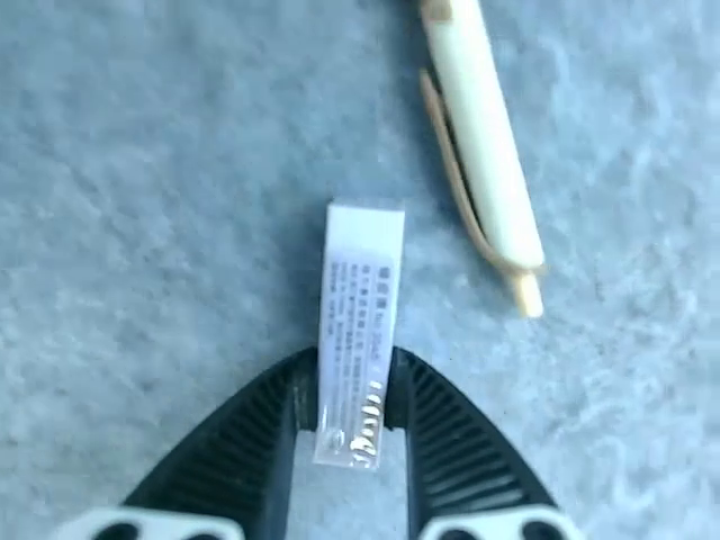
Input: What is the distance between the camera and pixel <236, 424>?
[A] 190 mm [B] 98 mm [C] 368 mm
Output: [B]
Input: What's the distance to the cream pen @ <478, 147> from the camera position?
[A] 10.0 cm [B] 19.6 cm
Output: [A]
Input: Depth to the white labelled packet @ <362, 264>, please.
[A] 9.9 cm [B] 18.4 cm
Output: [A]
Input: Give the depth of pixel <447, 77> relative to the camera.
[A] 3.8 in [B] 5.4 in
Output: [A]
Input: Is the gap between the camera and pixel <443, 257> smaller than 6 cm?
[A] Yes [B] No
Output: [B]
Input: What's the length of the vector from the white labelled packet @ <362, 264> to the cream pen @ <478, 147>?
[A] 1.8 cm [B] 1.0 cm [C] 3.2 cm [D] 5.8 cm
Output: [C]
